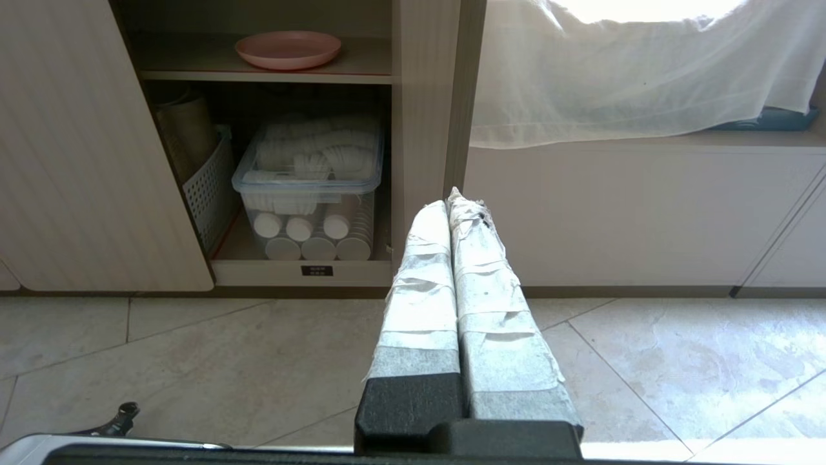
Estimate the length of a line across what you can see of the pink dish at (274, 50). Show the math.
Physical span ≈ 19.6 cm
Endpoints: (236, 50), (339, 50)
Span in the image = 339 - 236 = 103 px
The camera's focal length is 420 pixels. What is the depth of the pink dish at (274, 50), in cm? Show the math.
Depth = focal length · physical span / span in the image = 420 · 19.6 / 103 = 79.9 cm
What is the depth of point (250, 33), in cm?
95.4
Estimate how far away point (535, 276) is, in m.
0.963
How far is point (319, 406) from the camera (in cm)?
78.7
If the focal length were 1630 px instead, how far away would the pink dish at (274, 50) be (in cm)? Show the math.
Depth = focal length · physical span / span in the image = 1630 · 19.6 / 103 = 310.2 cm
